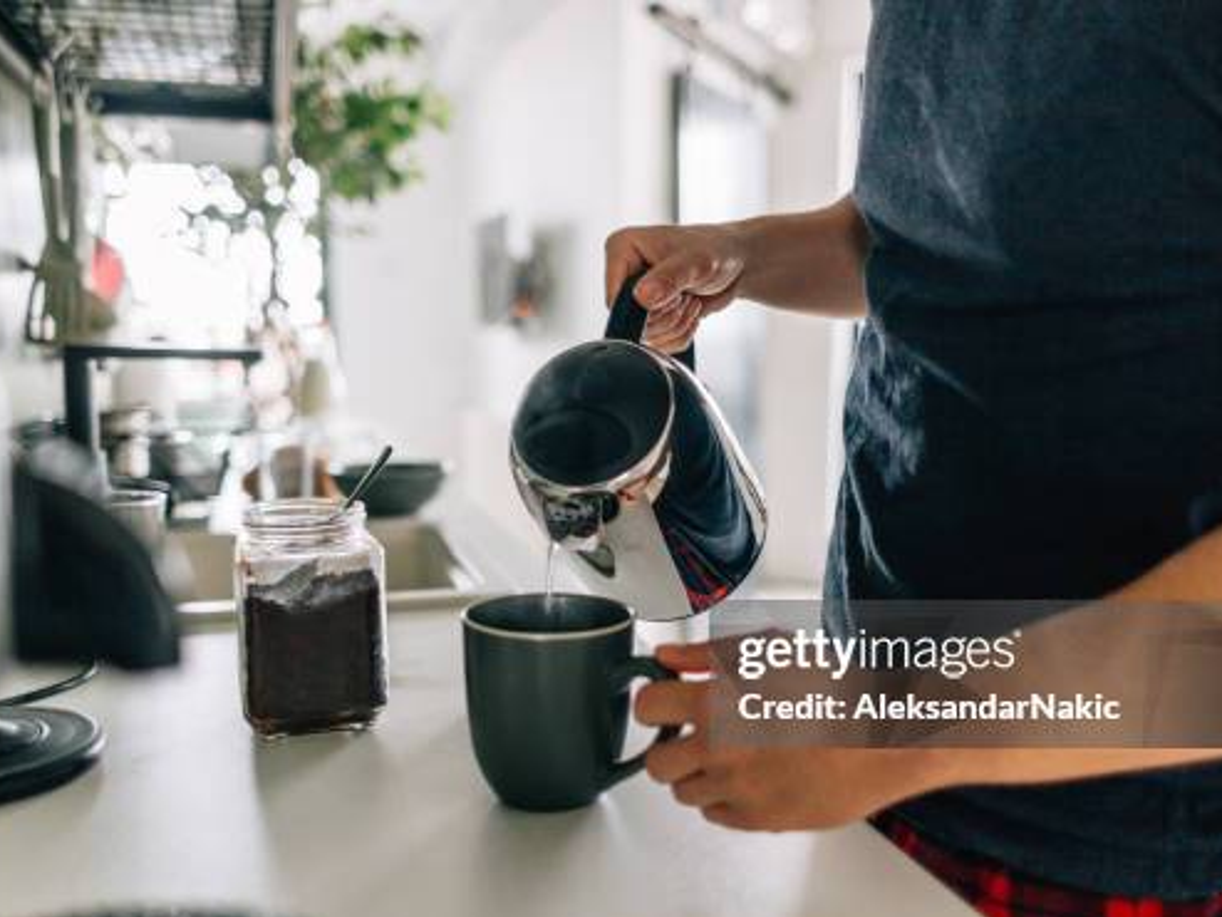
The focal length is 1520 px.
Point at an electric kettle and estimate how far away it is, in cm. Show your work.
Location: (638, 472)
Edge pixels: (573, 348), (707, 608)
Size in pixels = sqrt((707 - 573)**2 + (608 - 348)**2) = 292 px
Actual size ~ 15.4 cm
Depth = focal length * actual size / size in pixels = 1520 * 15.4 / 292 = 80.2 cm
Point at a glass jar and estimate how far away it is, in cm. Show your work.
Location: (311, 618)
Edge pixels: (303, 499), (316, 729)
Size in pixels = sqrt((316 - 303)**2 + (729 - 499)**2) = 230 px
Actual size ~ 13.2 cm
Depth = focal length * actual size / size in pixels = 1520 * 13.2 / 230 = 87.2 cm
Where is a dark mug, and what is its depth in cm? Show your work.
Location: (553, 695)
Edge pixels: (546, 596), (561, 809)
Size in pixels = sqrt((561 - 546)**2 + (809 - 596)**2) = 214 px
Actual size ~ 10.5 cm
Depth = focal length * actual size / size in pixels = 1520 * 10.5 / 214 = 74.6 cm
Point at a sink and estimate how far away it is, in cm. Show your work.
Location: (397, 539)
Edge pixels: (179, 581), (469, 566)
Size in pixels = sqrt((469 - 179)**2 + (581 - 566)**2) = 290 px
Actual size ~ 28.3 cm
Depth = focal length * actual size / size in pixels = 1520 * 28.3 / 290 = 148.3 cm
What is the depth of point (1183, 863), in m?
0.79
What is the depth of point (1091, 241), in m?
0.78
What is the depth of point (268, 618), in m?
0.85
